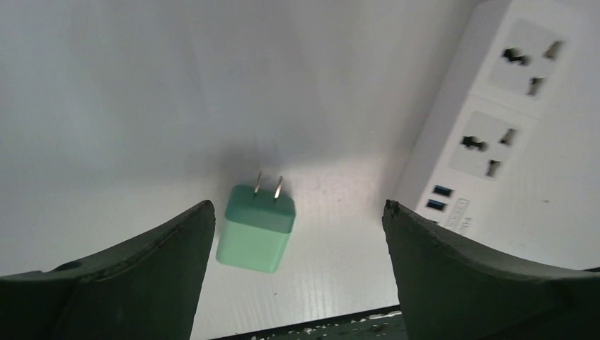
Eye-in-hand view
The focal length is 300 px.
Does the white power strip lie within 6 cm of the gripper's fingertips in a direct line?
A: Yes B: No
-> B
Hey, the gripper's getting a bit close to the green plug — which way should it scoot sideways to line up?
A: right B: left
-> B
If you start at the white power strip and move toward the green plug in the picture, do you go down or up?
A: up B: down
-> B
